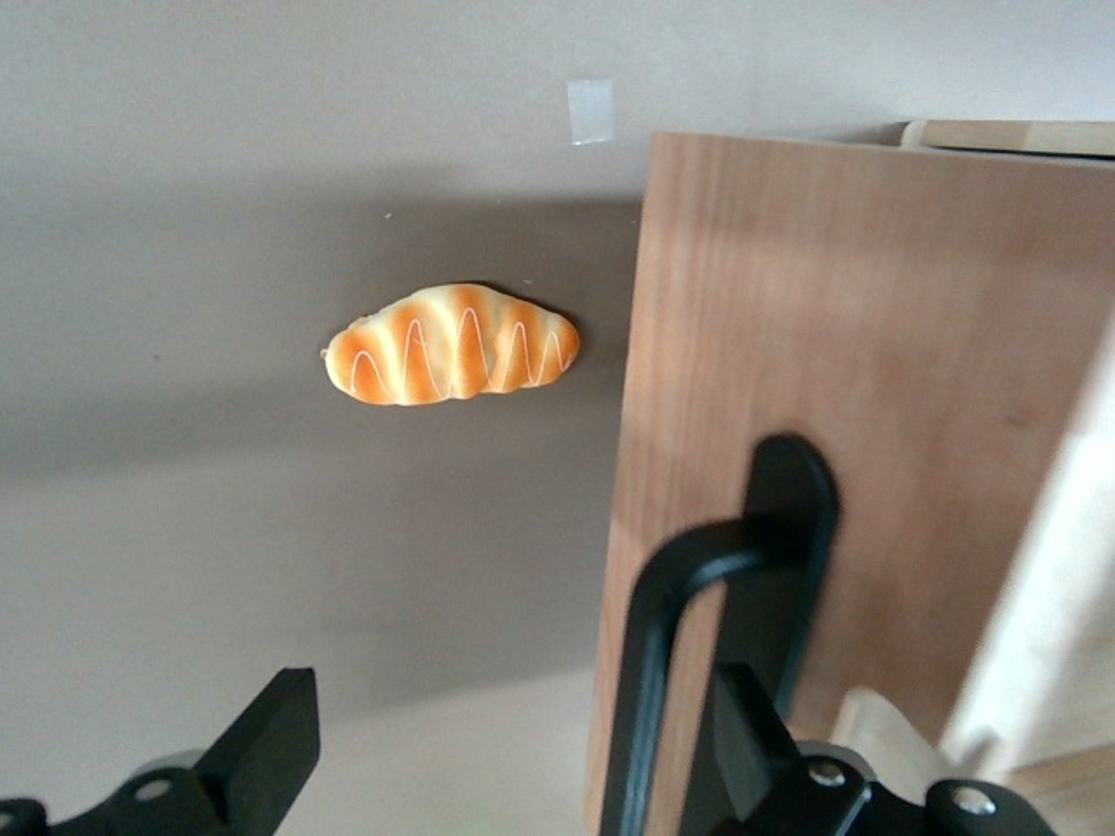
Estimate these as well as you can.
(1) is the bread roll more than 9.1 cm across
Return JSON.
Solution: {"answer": false}
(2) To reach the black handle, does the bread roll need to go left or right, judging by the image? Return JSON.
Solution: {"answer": "right"}
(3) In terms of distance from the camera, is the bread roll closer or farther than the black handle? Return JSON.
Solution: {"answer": "farther"}
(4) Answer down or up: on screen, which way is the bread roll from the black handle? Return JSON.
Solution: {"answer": "up"}
